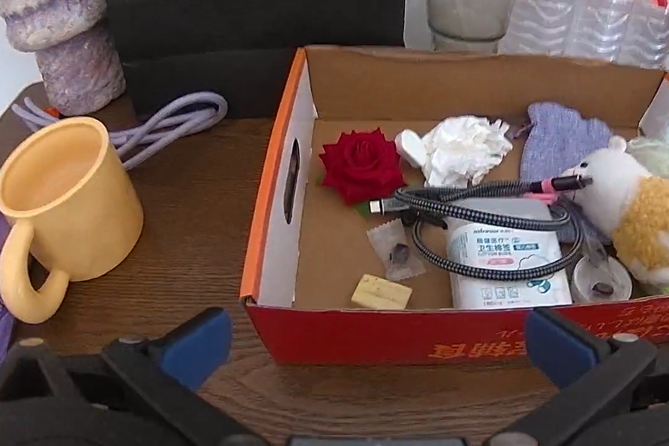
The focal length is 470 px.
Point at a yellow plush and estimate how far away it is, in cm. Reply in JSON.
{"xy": [666, 227], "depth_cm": 22.3}
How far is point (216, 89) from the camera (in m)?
0.382
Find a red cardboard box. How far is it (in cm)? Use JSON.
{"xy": [311, 250], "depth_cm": 29.9}
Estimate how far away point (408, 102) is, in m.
0.380
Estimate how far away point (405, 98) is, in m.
0.377
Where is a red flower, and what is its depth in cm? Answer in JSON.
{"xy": [362, 160], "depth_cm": 31.3}
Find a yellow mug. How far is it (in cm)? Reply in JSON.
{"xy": [45, 172], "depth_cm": 27.8}
